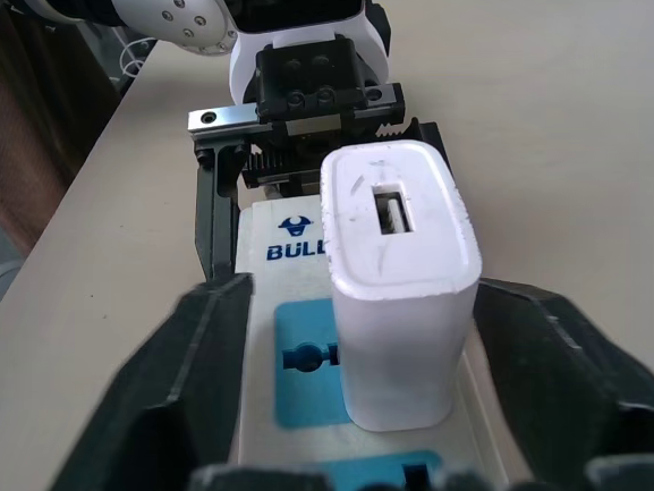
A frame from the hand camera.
quick check: the spot at (372,41) or the white charger near (402,281) closer to cam?
Answer:
the white charger near (402,281)
Please compute the straight-line distance between the spot at (288,414) and the white charger near (402,281).
Answer:
It comes to 45mm.
From where this photo was taken, how far away is the spot at (466,387)?
Answer:
105mm, roughly.
how far away is the spot at (83,315) from the camera in this shot
Answer:
It's 163mm away.
What's the distance between the spot at (83,315) and the spot at (372,41)?
Answer:
Around 157mm, point to point.
Is the spot at (71,345) set back farther from the camera than the spot at (288,414)?
Answer:
Yes.
How far would I have to move to get from the spot at (287,15) to the spot at (71,345) in a straight line?
Answer:
Roughly 135mm.
distance camera the spot at (517,295)
Answer:
Somewhere near 89mm.
